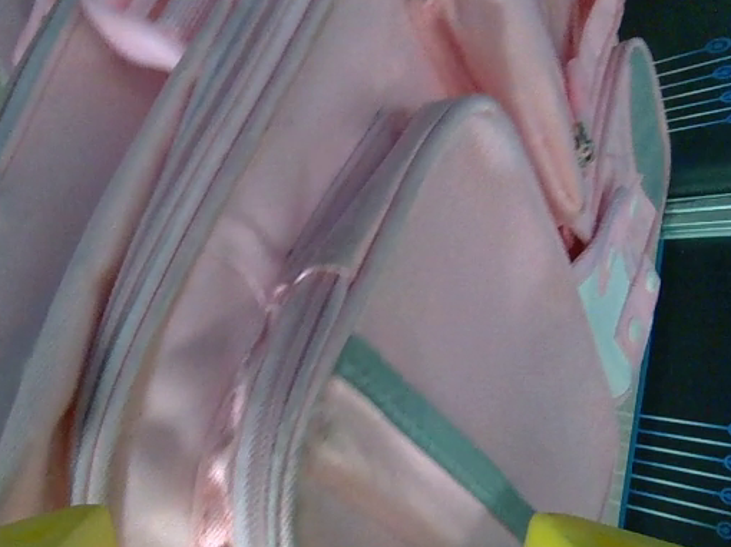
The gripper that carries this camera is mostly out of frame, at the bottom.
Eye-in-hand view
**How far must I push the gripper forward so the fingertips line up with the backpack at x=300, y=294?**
The backpack at x=300, y=294: 4.1 cm.

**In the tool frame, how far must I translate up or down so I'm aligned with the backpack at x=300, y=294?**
It's 2.7 cm up in the gripper's frame.

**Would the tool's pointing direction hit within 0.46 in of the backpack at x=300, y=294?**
nope

